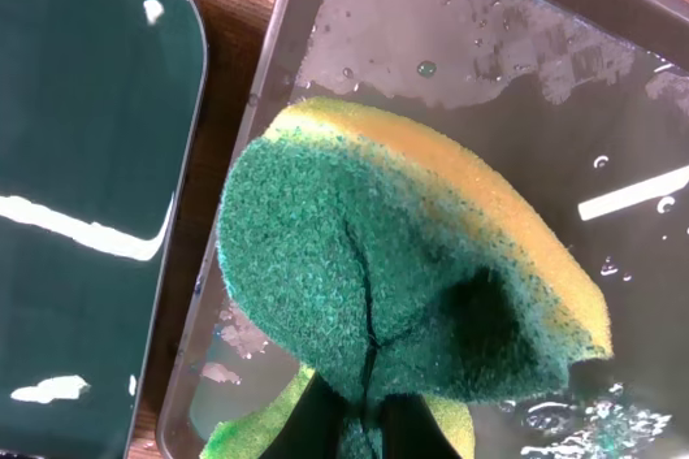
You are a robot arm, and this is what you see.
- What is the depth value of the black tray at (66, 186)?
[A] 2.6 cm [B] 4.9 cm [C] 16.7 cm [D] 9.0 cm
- [C]
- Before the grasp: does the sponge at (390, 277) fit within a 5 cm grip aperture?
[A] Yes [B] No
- [B]
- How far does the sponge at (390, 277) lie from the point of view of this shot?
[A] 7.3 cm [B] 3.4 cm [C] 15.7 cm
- [A]
